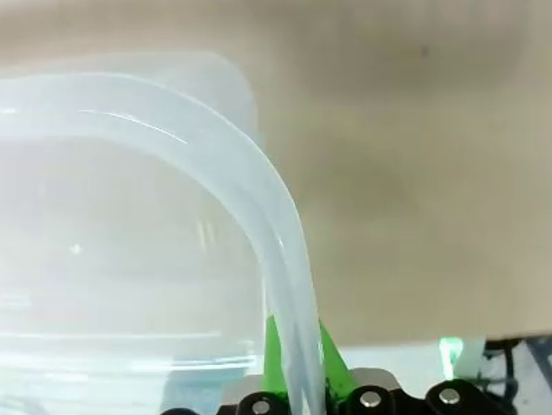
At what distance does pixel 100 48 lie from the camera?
0.201m

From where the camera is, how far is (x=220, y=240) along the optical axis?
0.740 feet

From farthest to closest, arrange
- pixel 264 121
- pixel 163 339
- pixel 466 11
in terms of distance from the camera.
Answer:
1. pixel 163 339
2. pixel 264 121
3. pixel 466 11

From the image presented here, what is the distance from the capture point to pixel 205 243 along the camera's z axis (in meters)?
0.227

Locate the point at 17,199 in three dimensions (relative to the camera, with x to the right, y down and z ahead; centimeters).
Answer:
(-12.5, -0.5, 22.3)

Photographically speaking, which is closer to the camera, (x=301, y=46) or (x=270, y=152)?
(x=301, y=46)

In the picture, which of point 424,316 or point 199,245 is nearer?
point 199,245

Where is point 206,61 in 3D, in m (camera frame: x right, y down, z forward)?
(-0.029, -0.060, 0.202)

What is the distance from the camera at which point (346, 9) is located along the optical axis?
18.7 centimetres

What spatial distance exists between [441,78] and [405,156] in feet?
0.130

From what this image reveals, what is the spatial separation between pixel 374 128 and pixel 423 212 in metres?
0.052

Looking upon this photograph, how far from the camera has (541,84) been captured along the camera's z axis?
19.6cm

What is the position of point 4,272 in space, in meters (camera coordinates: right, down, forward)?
(-0.147, 0.034, 0.246)

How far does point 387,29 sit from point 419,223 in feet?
0.320

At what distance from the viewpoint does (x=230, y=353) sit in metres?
0.264

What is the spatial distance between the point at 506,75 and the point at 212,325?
186 millimetres

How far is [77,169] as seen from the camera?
0.701 ft

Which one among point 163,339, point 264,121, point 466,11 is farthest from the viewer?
point 163,339

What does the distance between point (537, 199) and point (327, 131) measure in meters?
0.112

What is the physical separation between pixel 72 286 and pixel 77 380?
66 millimetres

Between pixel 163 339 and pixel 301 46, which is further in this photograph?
pixel 163 339

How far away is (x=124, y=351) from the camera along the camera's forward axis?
0.890 ft

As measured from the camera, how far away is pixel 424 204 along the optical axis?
0.773ft
